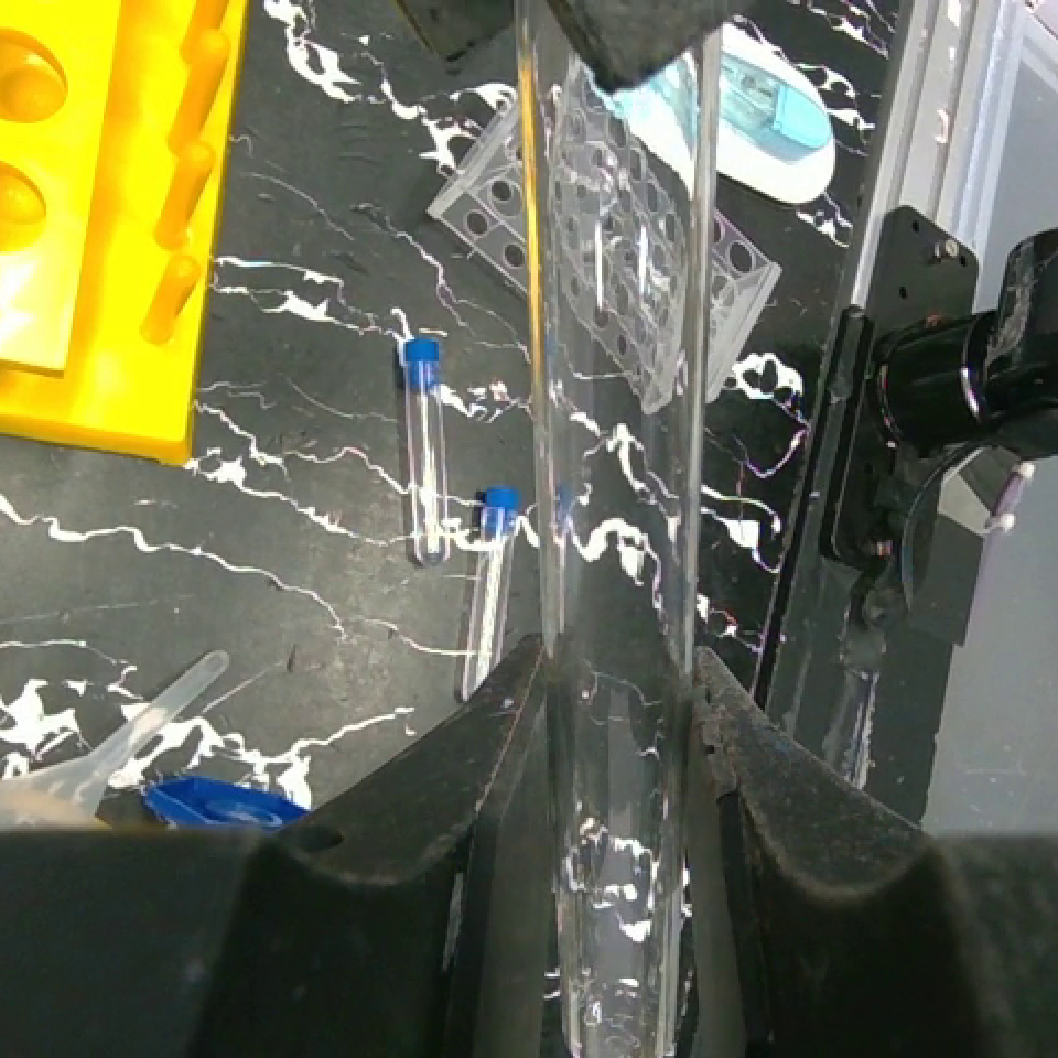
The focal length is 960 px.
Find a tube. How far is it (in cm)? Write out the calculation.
Location: (426, 463)
Opposite edges: (420, 338), (430, 564)
Size in the image = sqrt((430 - 420)^2 + (564 - 338)^2) = 226 px
Physical size ≈ 8.4 cm
Depth = focal length * physical size / size in the image = 960 * 8.4 / 226 = 35.7 cm
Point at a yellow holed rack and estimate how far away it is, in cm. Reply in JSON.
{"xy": [69, 93], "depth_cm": 22.4}
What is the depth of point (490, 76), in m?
0.388
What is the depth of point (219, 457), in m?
0.323
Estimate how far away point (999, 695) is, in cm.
53.9
